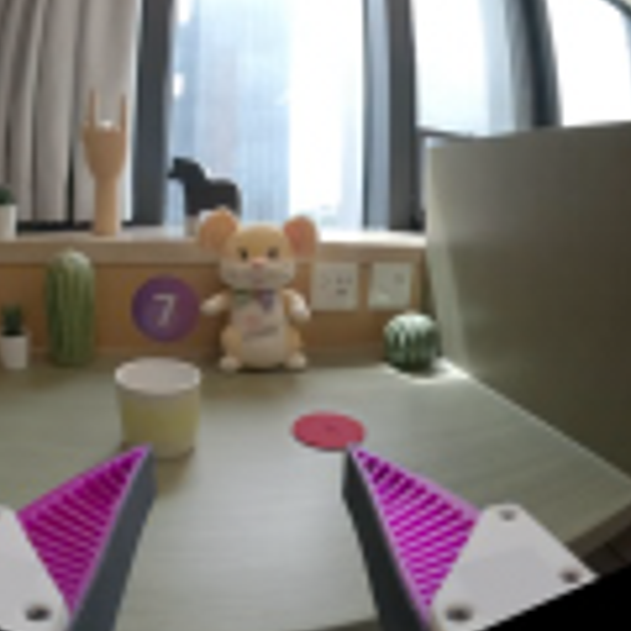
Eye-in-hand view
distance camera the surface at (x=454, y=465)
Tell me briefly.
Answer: Looks like 484 mm.
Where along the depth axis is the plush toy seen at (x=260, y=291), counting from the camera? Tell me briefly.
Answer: The camera is 724 mm from the plush toy seen at (x=260, y=291).
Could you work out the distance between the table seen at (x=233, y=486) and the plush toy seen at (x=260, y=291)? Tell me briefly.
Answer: About 361 mm.
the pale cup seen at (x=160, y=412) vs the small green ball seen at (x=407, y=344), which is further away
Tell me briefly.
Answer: The small green ball is the more distant one.
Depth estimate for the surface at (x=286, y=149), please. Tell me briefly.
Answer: Roughly 1400 mm from the viewpoint.
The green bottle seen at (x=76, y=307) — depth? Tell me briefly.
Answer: Estimated at 643 mm.
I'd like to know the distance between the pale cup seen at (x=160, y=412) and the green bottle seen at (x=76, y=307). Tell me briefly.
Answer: The distance is about 315 mm.
